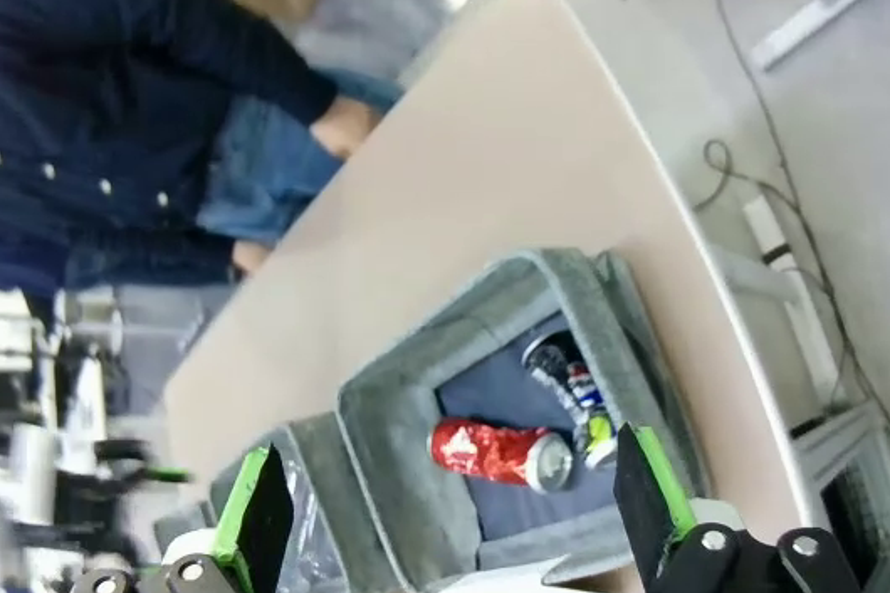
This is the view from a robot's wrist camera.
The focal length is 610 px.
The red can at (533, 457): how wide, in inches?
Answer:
1.8 in
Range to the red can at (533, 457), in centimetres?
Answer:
48.5 cm
